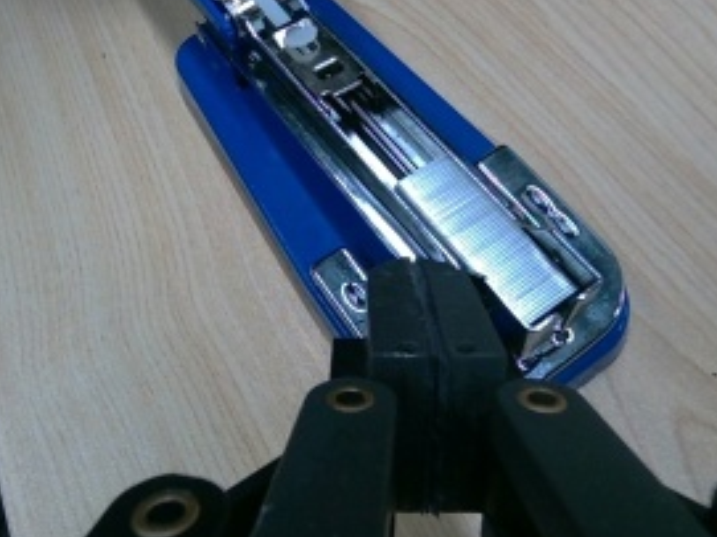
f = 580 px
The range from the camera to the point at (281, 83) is 0.131 metres.
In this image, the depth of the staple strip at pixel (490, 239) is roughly 0.102 metres.
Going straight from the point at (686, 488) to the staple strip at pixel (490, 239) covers 0.064 metres.
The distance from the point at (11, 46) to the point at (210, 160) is 0.086 metres.
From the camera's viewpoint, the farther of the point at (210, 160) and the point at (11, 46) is the point at (11, 46).
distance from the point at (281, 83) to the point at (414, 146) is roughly 0.036 metres
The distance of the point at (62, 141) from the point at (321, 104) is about 0.087 metres.
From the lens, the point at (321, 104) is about 0.122 metres away.
